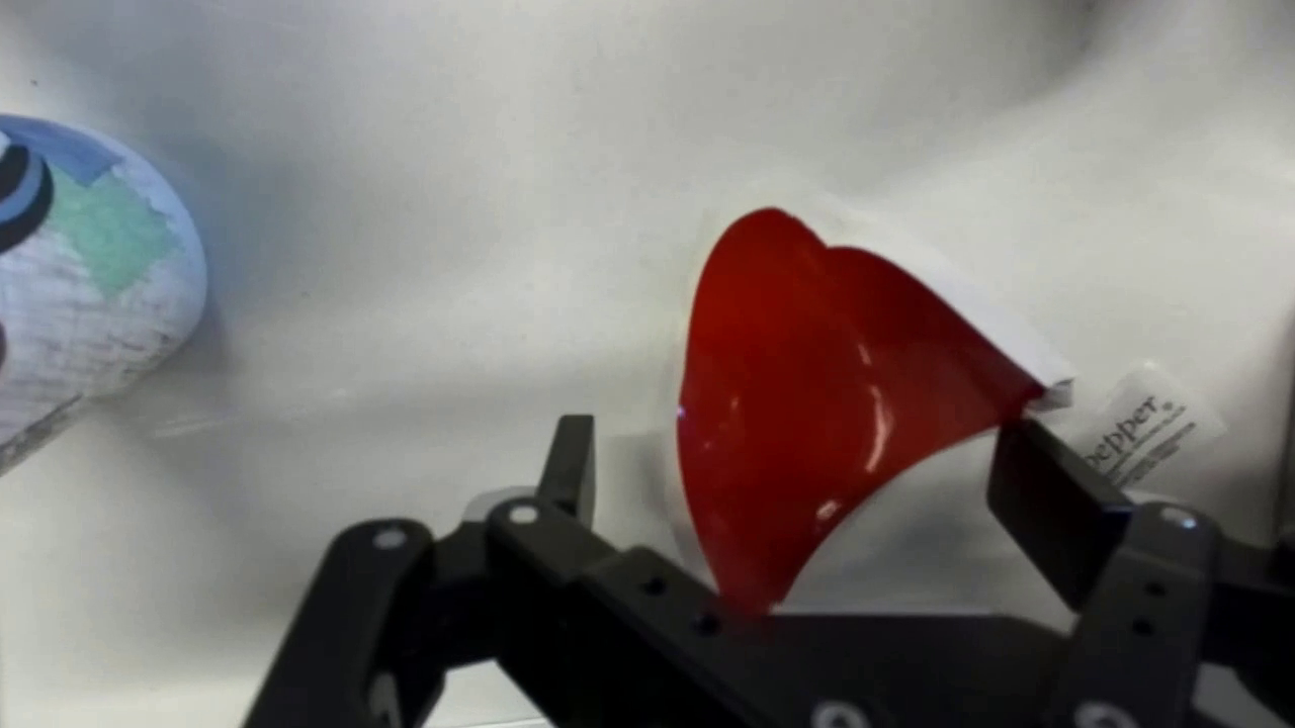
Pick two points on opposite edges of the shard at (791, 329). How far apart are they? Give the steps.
True size: about 7.0 cm
Endpoints: (716, 221), (895, 478)
Size in pixels = sqrt((895 - 716)^2 + (478 - 221)^2) = 313 px
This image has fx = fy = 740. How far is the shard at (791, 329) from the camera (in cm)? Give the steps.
Depth = focal length * true size / size in pixels = 740 * 7.0 / 313 = 16.5 cm
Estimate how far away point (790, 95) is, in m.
0.15
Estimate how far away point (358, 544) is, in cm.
10.5
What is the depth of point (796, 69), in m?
0.15
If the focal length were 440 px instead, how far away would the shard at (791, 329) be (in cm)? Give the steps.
Depth = focal length * true size / size in pixels = 440 * 7.0 / 313 = 9.8 cm
